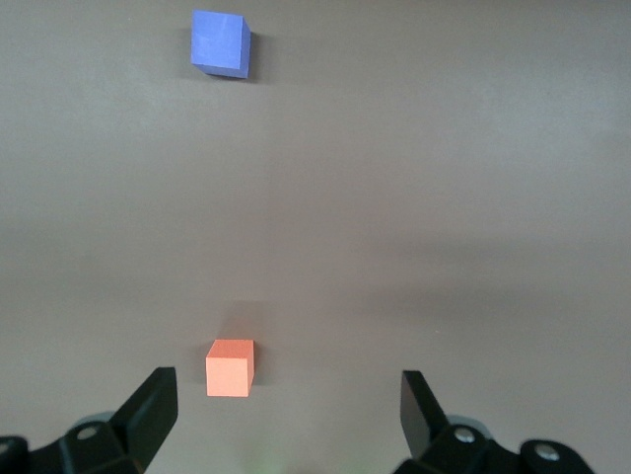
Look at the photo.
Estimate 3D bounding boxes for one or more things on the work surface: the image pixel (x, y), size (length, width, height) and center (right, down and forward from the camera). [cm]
orange cube: [230, 365]; [6.6, 6.5, 5.7]; [-12.5, 19.6, 58.3] cm

